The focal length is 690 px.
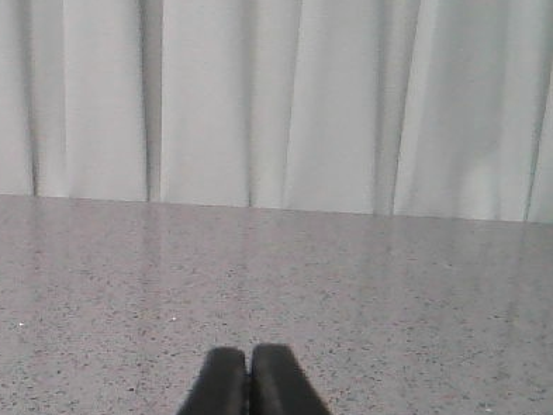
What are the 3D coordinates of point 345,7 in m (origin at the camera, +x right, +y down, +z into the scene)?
(0.070, -0.207, 0.732)

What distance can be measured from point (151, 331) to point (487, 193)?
0.472 metres

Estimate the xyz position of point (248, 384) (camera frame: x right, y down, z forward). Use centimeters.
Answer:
(-0.4, 2.6, 10.1)

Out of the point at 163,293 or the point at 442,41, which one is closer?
the point at 163,293

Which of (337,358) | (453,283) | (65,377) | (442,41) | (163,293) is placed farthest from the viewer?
(442,41)

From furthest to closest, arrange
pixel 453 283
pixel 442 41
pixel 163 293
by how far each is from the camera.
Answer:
pixel 442 41 > pixel 453 283 > pixel 163 293

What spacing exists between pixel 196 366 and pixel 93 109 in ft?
1.367

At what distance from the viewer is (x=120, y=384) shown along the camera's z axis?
388 millimetres

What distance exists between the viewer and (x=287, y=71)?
75.4 centimetres

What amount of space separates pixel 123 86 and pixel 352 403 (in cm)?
47.8

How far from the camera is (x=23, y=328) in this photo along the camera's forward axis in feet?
1.470

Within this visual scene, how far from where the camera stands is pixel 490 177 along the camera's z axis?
0.794 m

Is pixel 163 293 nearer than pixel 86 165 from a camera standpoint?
Yes

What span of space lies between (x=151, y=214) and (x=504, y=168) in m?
0.389

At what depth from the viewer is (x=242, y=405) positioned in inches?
3.72

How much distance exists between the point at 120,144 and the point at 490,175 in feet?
1.342

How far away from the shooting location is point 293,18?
0.745 meters

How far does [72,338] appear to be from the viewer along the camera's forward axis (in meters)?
0.439

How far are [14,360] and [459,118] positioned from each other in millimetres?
536

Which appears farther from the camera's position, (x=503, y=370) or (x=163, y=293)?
(x=163, y=293)

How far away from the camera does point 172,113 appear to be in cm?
75.0

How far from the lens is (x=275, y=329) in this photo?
0.475m

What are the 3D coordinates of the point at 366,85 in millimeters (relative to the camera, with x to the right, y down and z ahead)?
(95, -130, 754)
